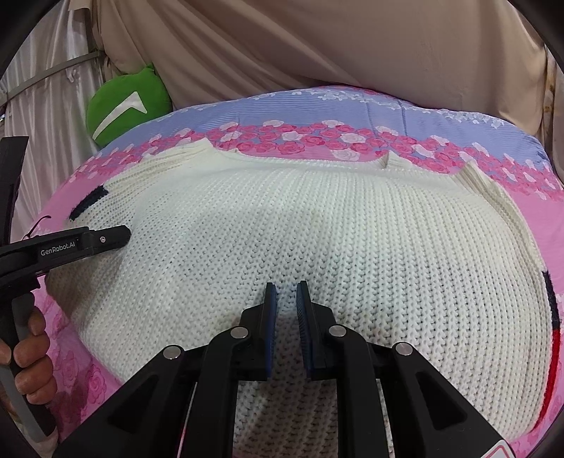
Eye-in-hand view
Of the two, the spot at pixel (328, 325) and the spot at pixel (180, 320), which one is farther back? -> It would be the spot at pixel (180, 320).
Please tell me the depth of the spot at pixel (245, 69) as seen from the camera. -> 47.3 cm, roughly.
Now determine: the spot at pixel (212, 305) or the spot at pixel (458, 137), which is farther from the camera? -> The spot at pixel (458, 137) is further.
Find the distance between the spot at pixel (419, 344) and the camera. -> Around 8.1 cm.
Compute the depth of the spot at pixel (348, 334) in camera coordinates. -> I'd say 7.3 cm.
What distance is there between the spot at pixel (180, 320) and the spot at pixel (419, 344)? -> Around 12.9 cm.
